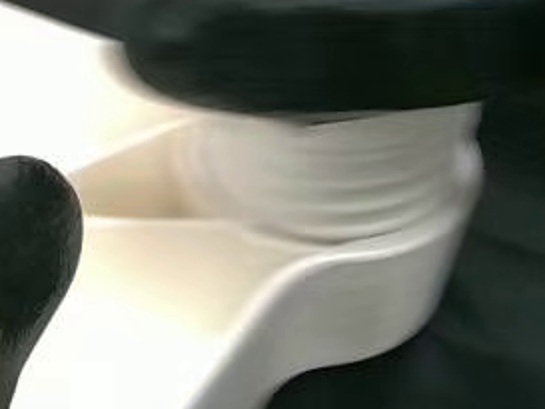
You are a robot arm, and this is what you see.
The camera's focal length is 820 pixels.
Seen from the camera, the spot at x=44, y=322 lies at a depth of 0.093 metres.
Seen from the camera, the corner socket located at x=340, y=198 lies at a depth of 0.155 metres.
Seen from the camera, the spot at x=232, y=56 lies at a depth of 0.093 metres.
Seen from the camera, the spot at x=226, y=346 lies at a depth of 0.147 metres.
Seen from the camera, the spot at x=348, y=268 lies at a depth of 0.162 metres.
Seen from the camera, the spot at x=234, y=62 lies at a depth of 0.094 metres.
